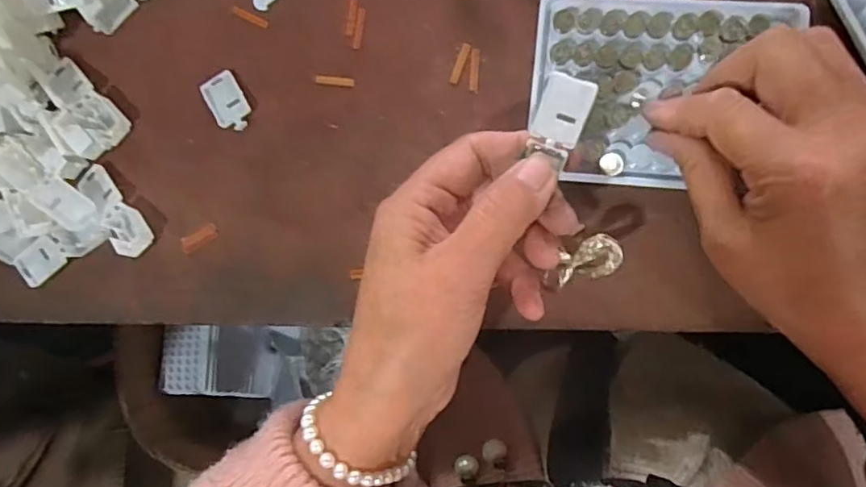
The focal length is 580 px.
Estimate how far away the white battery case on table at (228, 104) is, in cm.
32.6
